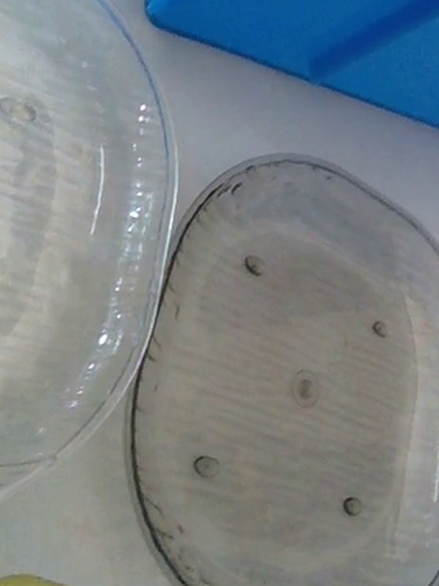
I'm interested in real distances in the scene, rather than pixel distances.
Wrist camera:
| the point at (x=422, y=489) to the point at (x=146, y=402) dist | 12.6 centimetres |
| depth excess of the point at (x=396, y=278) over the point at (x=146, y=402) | 6.8 centimetres |
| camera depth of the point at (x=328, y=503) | 21.2 centimetres |
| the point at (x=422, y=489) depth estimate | 23.9 centimetres |
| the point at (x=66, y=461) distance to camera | 16.4 centimetres |
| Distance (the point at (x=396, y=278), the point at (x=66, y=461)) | 14.7 centimetres |
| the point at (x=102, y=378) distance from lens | 17.2 centimetres |
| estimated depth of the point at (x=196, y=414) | 18.7 centimetres |
